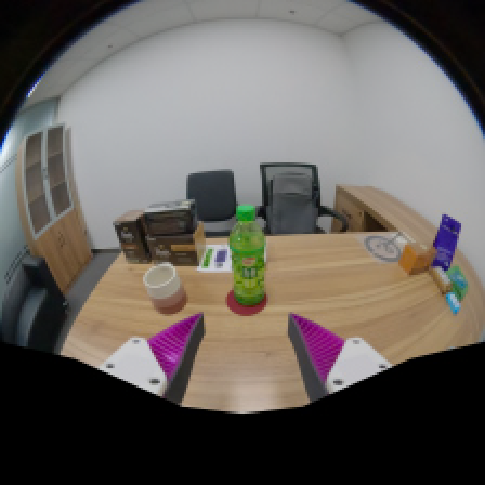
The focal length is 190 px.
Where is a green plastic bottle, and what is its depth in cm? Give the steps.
Location: (250, 254)
Edges: (232, 255), (263, 255)
Span in pixels = 263 - 232 = 31 px
Physical span: about 5.2 cm
Distance from the camera = focal length * physical span / span in pixels = 190 * 5.2 / 31 = 31.9 cm
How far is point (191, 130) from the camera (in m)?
1.36
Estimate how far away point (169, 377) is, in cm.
6.5
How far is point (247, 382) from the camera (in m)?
0.24
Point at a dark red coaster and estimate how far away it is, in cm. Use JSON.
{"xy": [247, 306], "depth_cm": 37.7}
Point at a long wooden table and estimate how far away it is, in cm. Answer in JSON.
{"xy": [325, 304], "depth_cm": 36.4}
